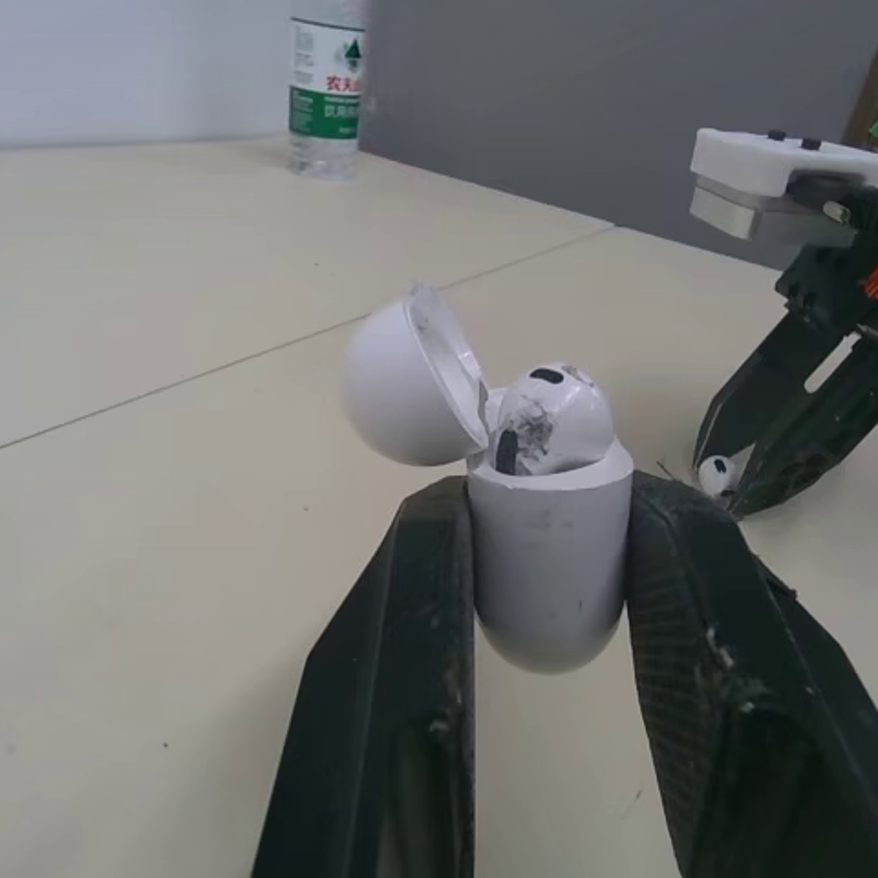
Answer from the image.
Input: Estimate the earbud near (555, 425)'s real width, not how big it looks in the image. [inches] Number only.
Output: 0.5
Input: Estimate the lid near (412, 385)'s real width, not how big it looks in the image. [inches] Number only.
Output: 0.6
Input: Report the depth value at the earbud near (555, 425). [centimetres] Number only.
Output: 8.0
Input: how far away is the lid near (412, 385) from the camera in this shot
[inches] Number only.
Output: 3.2
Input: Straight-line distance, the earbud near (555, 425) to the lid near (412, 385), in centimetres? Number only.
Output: 1.6
